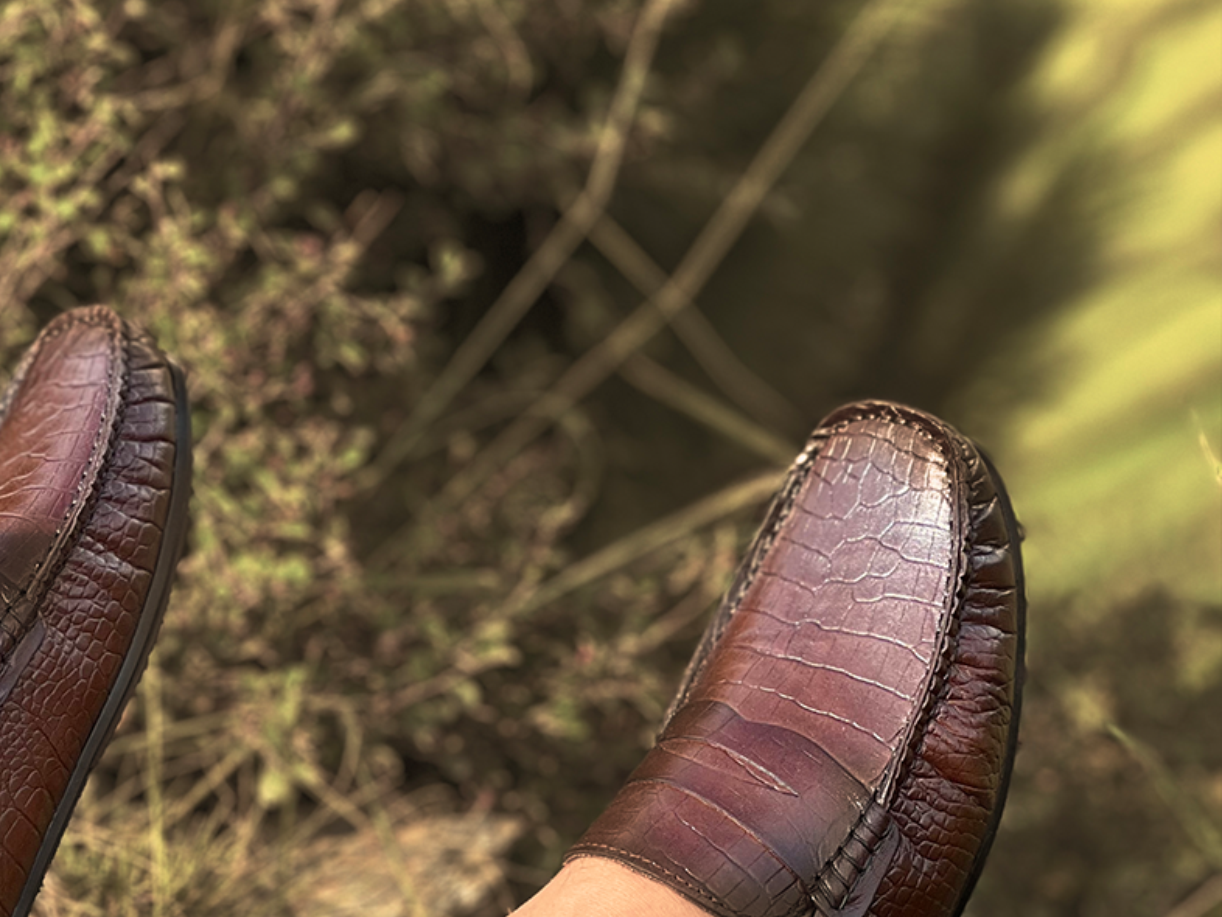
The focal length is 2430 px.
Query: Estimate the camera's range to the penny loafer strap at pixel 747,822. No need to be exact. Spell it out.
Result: sixty-six centimetres
